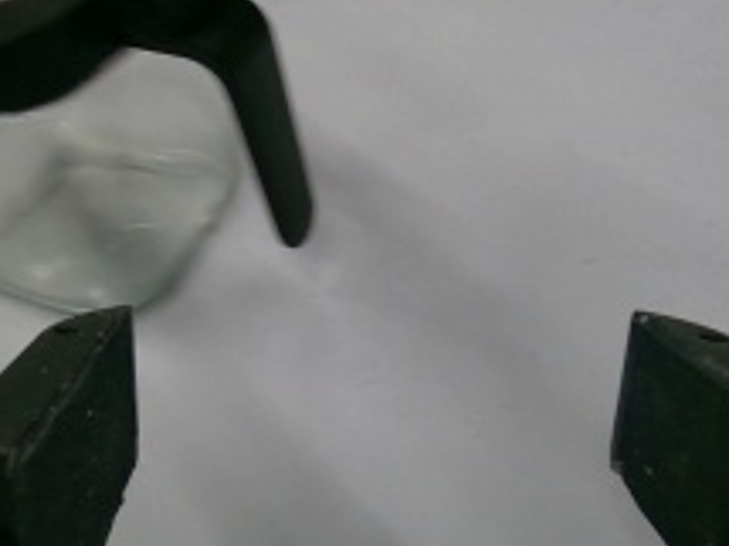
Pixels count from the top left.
<question>Camera-wise, the jar at (x=45, y=181) or the surface at (x=320, y=76), which is closer?</question>
<answer>The jar at (x=45, y=181)</answer>
<question>Camera-wise, the surface at (x=96, y=171) or the surface at (x=462, y=442), which is closer?</question>
<answer>The surface at (x=462, y=442)</answer>
<question>Camera-wise, the surface at (x=374, y=483) or the surface at (x=693, y=130), which is closer?</question>
<answer>The surface at (x=374, y=483)</answer>
<question>Camera-wise, the surface at (x=520, y=140) or the surface at (x=540, y=317), which is closer?</question>
<answer>The surface at (x=540, y=317)</answer>
<question>Kindly provide the distance between the surface at (x=462, y=442) and the jar at (x=45, y=181).</question>
<answer>15.1 centimeters</answer>
